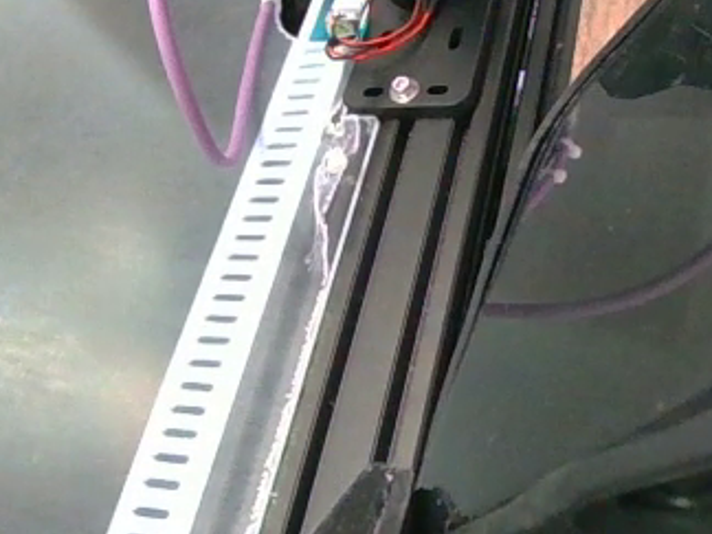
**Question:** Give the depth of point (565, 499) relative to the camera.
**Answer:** 62 mm

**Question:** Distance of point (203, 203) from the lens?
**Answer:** 459 mm

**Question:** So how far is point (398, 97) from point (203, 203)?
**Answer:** 116 mm

